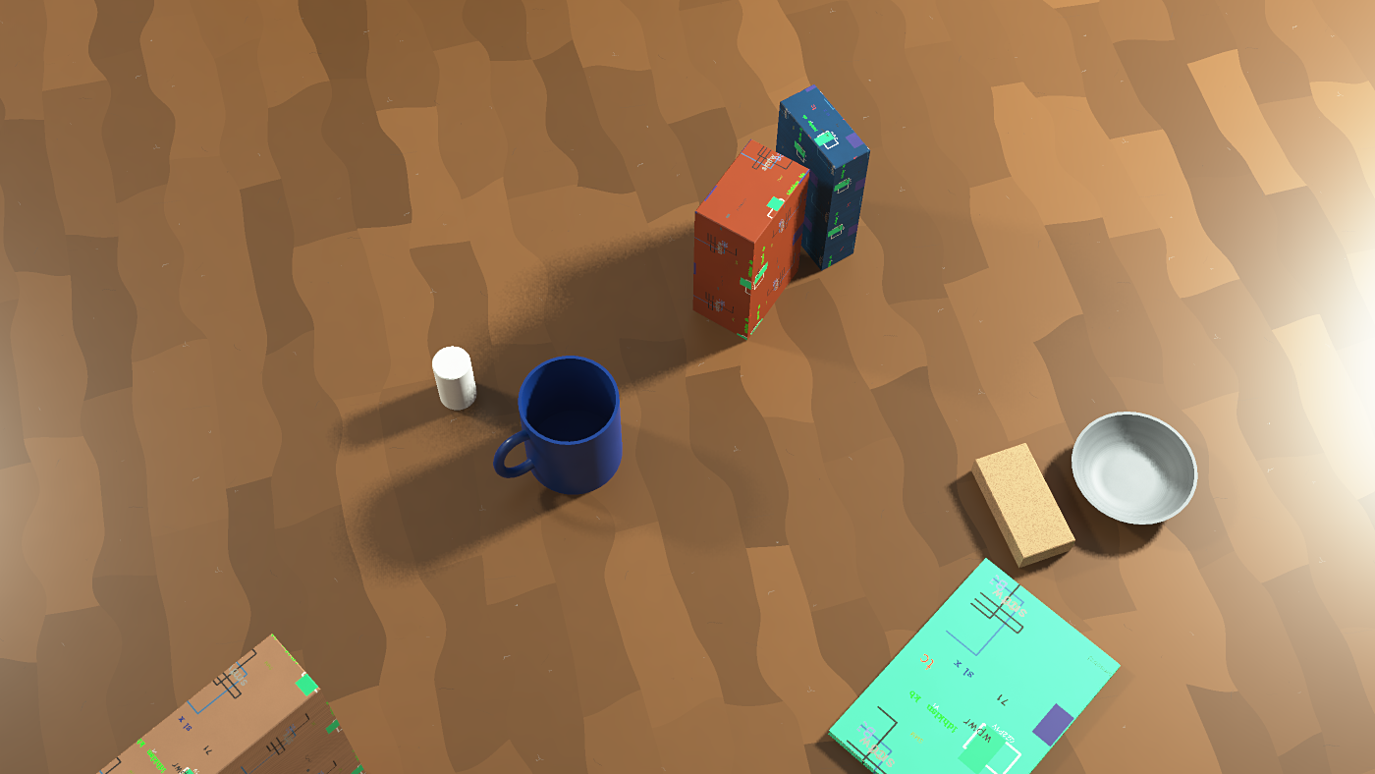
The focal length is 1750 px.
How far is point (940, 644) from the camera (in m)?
1.55
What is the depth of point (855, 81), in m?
1.87
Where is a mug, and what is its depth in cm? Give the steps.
Position in the image: (567, 415)
Edge pixels: (549, 489), (585, 358)
Size in pixels = √((585 − 549)² + (489 − 358)²) = 136 px
Physical size ≈ 12.7 cm
Distance = focal length × physical size / size in pixels = 1750 × 12.7 / 136 = 163.4 cm
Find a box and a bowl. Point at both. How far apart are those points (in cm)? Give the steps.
Box: at (1022, 505), depth ≈ 160.5 cm
Bowl: at (1134, 468), depth ≈ 164.6 cm
Difference across the image ≈ 11.7 cm
Depth difference = 164.6 − 160.5 = 4.1 cm
Total distance = √(difference across the image² + depth difference²) = √(11.7² + 4.1²) = 12.4 cm
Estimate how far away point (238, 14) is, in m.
1.91
